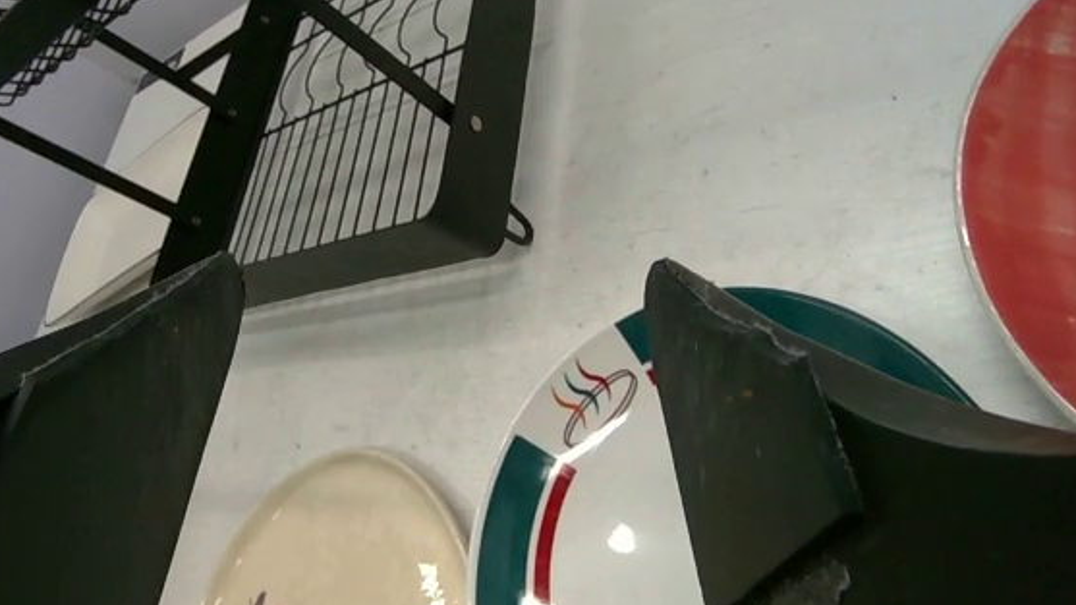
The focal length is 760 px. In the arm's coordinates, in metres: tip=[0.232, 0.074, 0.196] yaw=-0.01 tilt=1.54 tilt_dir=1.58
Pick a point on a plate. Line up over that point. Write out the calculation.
Plate: pixel (582, 555)
Going straight down, the gripper lands at: (802, 486)
Gap right in the image ≈ -0.087 m
Gap up in the image ≈ -0.012 m
Image right, in the arm's axes = (cos(yaw), sin(yaw)) = (cos(-0.01), sin(-0.01)) = (1.000, -0.010)
Image up, in the arm's axes = (-sin(yaw), cos(yaw)) = (0.010, 1.000)
Move = gap right × image right + gap up × image up = -0.087 × (1.000, -0.010) + (-0.012) × (0.010, 1.000) = (-0.087, -0.011) m
Goal = tip + move = (0.232, 0.074) + (-0.087, -0.011) = (0.145, 0.063) m
Distance to move = √((-0.087)² + (-0.011)²) = 0.088 m
Already lined up (within 0.02 m)? 0.088 ≥ 0.02, so no
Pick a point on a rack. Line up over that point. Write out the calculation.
Rack: pixel (354, 159)
Going straight down, the gripper lands at: (802, 486)
Gap right in the image ≈ -0.245 m
Gap up in the image ≈ 0.266 m
Image right, in the arm's axes = (cos(yaw), sin(yaw)) = (cos(-0.01), sin(-0.01)) = (1.000, -0.010)
Image up, in the arm's axes = (-sin(yaw), cos(yaw)) = (0.010, 1.000)
Move = gap right × image right + gap up × image up = -0.245 × (1.000, -0.010) + 0.266 × (0.010, 1.000) = (-0.242, 0.268) m
Goal = tip + move = (0.232, 0.074) + (-0.242, 0.268) = (-0.010, 0.342) m
Distance to move = √((-0.242)² + 0.268²) = 0.361 m
Already lined up (within 0.02 m)? 0.361 ≥ 0.02, so no
